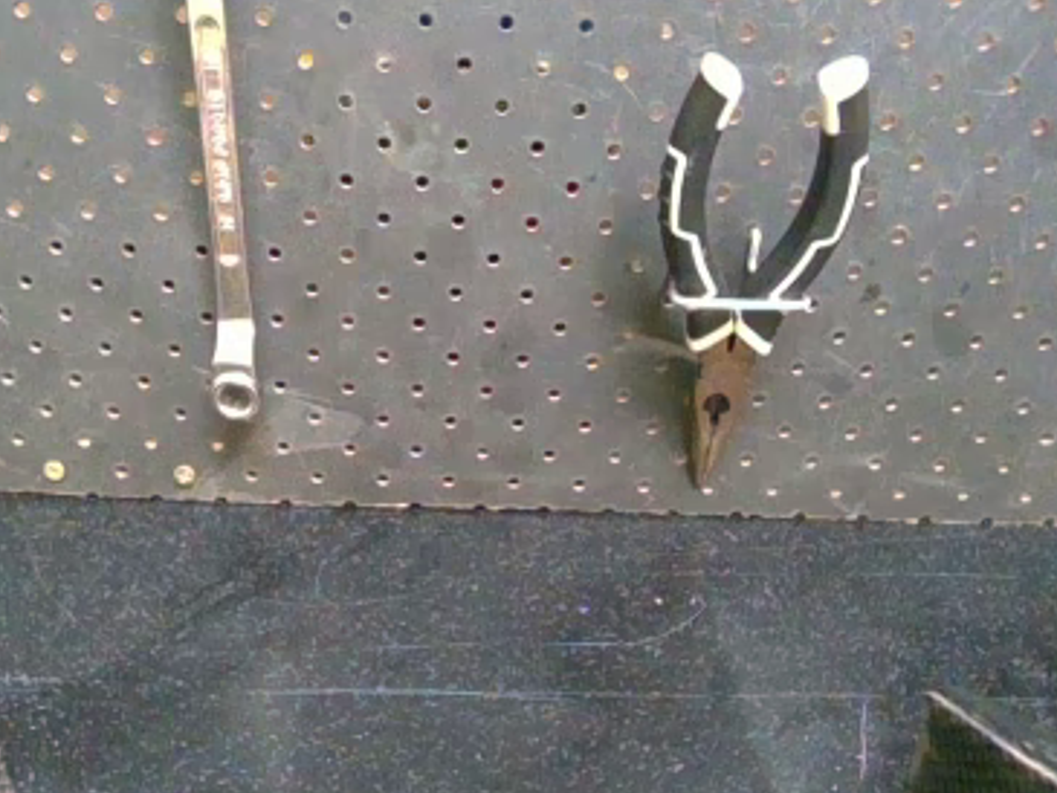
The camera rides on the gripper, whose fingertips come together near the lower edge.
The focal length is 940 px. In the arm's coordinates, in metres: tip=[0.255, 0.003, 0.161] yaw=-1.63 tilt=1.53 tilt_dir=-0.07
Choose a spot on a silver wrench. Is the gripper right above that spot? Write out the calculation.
Silver wrench: at (215, 149)
Going straight down, the gripper lands: below the picture
Offset right in the picture ≈ -0.086 m
Offset up in the picture ≈ 0.242 m
Picture right, in the arm's axes = (cos(yaw), sin(yaw)) = (cos(-1.63), sin(-1.63)) = (-0.059, -0.998)
Picture up, in the arm's axes = (-sin(yaw), cos(yaw)) = (0.998, -0.059)
Move = offset right · picture right + offset up · picture up = -0.086 · (-0.059, -0.998) + 0.242 · (0.998, -0.059) = (0.247, 0.072) m
New position = tip + move = (0.255, 0.003) + (0.247, 0.072) = (0.502, 0.075) m
Distance to move = √(0.247² + 0.072²) = 0.257 m
Lined up (within 0.02 m)? 0.257 ≥ 0.02, so no
